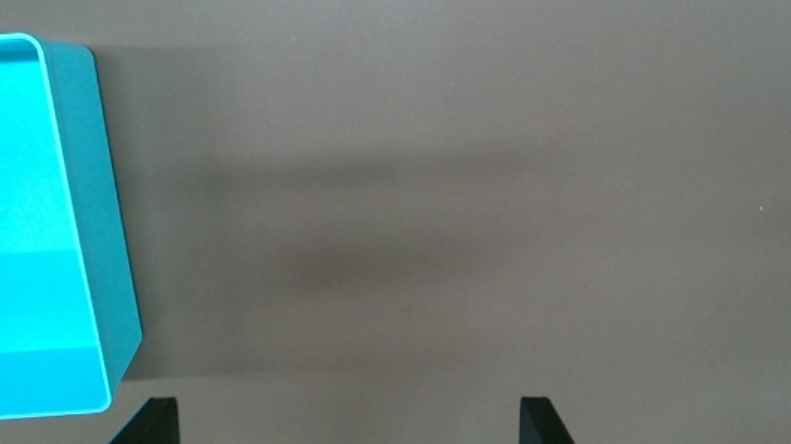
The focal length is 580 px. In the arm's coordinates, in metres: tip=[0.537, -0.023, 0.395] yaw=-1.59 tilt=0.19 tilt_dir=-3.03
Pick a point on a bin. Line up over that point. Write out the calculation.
Bin: at (107, 273)
Spot straight below the gripper: (365, 136)
Gap right in the image: about -0.233 m
Gap up in the image: about -0.104 m
Image right, in the arm's axes = (cos(yaw), sin(yaw)) = (cos(-1.59), sin(-1.59)) = (-0.019, -1.000)
Image up, in the arm's axes = (-sin(yaw), cos(yaw)) = (1.000, -0.019)
Move = gap right * image right + gap up * image up = -0.233 * (-0.019, -1.000) + (-0.104) * (1.000, -0.019) = (-0.100, 0.235) m
Goal = tip + move = (0.537, -0.023) + (-0.100, 0.235) = (0.437, 0.212) m
Distance to move = sqrt((-0.100)^2 + 0.235^2) = 0.255 m
Lined up to begin with (within 0.02 m)? 0.255 >= 0.02, so no
